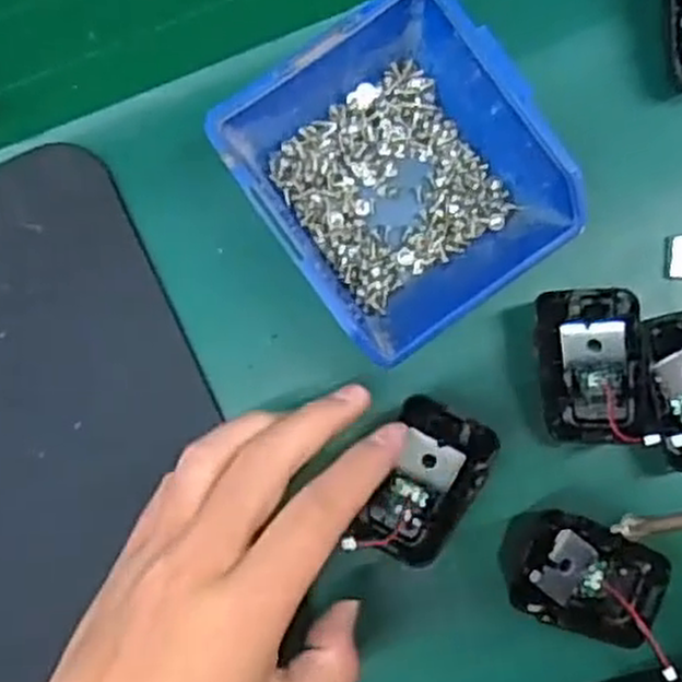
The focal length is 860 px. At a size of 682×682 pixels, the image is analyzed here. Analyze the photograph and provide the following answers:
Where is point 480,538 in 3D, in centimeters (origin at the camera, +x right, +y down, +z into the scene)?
(6.2, 8.8, 38.2)

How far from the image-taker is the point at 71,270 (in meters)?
0.39

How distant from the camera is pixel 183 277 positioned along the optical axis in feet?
1.30

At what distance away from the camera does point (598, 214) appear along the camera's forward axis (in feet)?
1.32

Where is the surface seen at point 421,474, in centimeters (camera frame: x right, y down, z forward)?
(3.4, 5.7, 36.9)

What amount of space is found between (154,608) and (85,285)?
0.17m

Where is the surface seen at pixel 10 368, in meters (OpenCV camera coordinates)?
(-0.149, 0.013, 0.392)

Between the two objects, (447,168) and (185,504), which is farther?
(447,168)

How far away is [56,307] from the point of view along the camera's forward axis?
0.39 meters

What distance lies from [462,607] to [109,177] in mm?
249

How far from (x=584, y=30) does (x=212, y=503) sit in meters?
0.28

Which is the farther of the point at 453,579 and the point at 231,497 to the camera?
the point at 453,579

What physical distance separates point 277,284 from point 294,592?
0.16m

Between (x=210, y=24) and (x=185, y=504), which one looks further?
(x=210, y=24)

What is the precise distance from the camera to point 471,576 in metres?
0.38

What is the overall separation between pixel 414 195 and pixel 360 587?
7.09 inches

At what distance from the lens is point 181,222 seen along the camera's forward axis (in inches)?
15.54

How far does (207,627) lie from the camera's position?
270mm

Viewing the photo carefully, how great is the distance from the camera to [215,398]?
392mm

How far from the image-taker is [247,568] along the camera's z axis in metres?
0.28

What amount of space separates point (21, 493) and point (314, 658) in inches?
6.41
